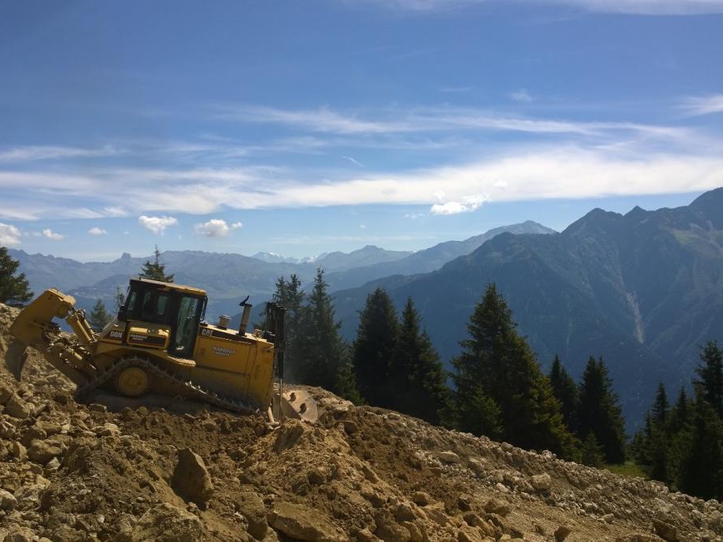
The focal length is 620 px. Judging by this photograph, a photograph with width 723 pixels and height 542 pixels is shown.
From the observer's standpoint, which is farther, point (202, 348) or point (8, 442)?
point (202, 348)

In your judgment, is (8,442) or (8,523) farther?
(8,442)

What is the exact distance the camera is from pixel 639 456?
140 ft

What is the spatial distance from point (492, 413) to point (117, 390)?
1467cm

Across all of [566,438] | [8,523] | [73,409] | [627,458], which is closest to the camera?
[8,523]

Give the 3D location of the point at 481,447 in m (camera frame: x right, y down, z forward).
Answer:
(2.74, 4.03, 14.01)

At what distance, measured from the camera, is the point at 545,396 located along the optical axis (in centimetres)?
2565

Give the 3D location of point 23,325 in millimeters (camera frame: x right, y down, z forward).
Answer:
(-6503, 1057, 12168)

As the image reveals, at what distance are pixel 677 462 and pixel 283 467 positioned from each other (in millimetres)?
20477

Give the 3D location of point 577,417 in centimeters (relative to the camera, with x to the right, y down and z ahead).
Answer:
(1574, 1070, 4443)

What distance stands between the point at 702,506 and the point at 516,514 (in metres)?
5.48

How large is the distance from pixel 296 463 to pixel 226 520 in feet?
5.66

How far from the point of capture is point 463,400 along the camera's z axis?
27215 millimetres

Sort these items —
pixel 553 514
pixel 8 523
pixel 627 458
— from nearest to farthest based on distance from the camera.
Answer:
pixel 8 523 < pixel 553 514 < pixel 627 458

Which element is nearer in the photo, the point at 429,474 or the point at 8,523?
the point at 8,523

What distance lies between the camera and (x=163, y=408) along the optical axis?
1160cm

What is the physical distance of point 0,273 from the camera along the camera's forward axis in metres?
32.2

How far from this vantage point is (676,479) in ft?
75.6

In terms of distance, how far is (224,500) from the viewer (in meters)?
7.52

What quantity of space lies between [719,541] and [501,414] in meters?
14.0

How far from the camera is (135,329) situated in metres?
12.1

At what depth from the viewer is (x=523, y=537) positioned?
32.1ft

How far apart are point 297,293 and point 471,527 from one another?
3488 centimetres
